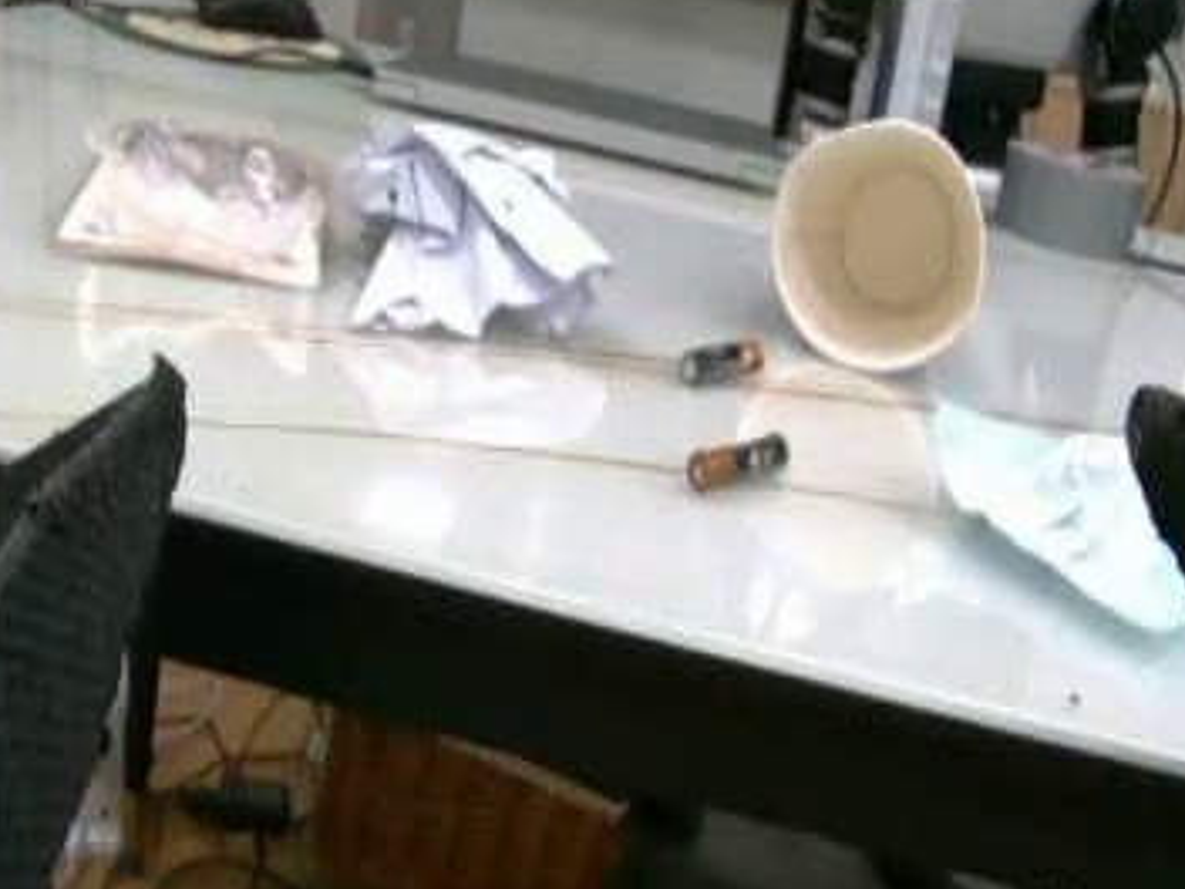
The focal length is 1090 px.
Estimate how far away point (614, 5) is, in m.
2.54
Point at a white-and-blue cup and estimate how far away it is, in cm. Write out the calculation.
Location: (883, 244)
Edge pixels: (772, 245), (984, 245)
Size in pixels = 984 − 772 = 212 px
True size ≈ 9.0 cm
Distance from the camera = focal length × true size ÷ size in pixels = 1090 × 9.0 ÷ 212 = 46.3 cm
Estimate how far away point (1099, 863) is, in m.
0.29
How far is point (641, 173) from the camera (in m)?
0.74
